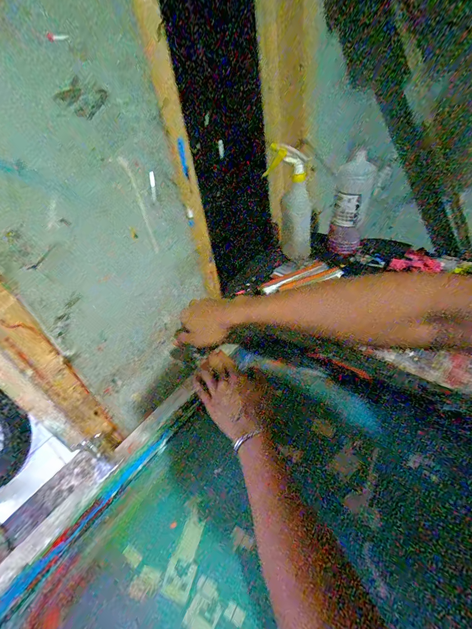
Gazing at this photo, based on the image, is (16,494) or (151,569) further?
(16,494)

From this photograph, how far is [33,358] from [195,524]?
305mm

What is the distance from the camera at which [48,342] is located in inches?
16.48

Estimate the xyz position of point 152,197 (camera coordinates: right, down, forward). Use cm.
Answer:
(-13.4, -18.7, 47.5)

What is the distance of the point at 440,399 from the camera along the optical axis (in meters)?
0.407

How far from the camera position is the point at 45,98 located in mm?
329

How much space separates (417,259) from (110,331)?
2.171ft

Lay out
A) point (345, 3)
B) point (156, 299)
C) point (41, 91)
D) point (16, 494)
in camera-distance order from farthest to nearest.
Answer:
point (16, 494), point (156, 299), point (345, 3), point (41, 91)

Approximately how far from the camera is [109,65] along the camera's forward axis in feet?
1.210

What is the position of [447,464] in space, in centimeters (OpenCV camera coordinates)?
(27.2, 19.3, 38.0)

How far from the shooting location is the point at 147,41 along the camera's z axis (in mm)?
395

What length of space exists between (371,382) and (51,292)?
18.67 inches

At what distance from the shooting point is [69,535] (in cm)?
34.5

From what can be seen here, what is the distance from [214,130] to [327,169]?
0.263 m

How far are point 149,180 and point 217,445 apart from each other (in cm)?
40.8

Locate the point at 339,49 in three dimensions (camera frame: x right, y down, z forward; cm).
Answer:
(15.0, -38.5, 43.0)

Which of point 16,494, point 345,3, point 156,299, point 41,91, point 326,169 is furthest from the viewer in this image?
point 16,494

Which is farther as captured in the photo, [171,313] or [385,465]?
[171,313]

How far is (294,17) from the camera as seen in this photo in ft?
1.712

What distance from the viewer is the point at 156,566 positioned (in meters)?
0.334

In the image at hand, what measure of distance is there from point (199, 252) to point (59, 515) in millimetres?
458

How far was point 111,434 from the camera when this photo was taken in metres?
0.562

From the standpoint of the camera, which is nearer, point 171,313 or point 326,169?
point 171,313
